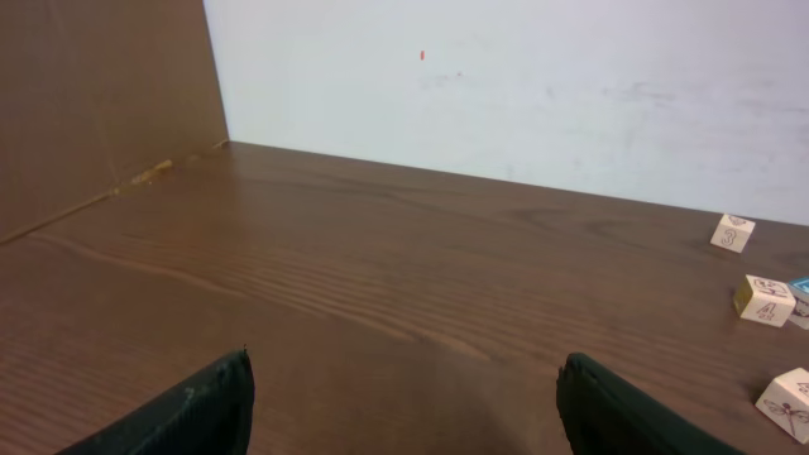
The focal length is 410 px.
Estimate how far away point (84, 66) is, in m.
0.485
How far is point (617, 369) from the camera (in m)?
0.312
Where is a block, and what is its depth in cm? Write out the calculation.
Location: (762, 298)
Opposite edges: (759, 321), (769, 279)
Size in pixels = sqrt((769 - 759)^2 + (321 - 279)^2) = 43 px
Real size ≈ 3.8 cm
Depth = focal length * real size / size in pixels = 410 * 3.8 / 43 = 36.2 cm
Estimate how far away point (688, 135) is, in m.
0.508
